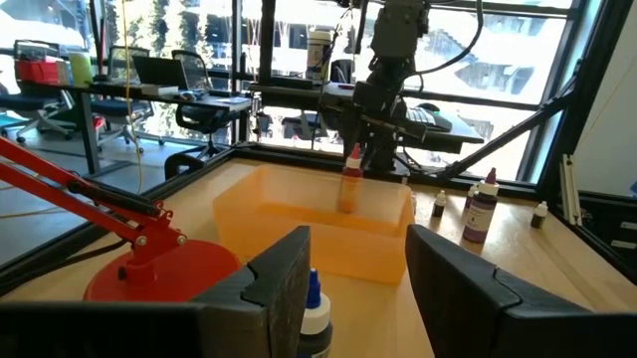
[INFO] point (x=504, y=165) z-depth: 2.67 meters
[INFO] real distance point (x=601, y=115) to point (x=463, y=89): 1.19 meters
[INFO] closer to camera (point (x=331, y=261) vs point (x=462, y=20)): point (x=331, y=261)
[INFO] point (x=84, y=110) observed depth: 2.57 meters
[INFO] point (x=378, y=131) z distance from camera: 0.54 meters
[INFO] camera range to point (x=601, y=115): 2.84 meters
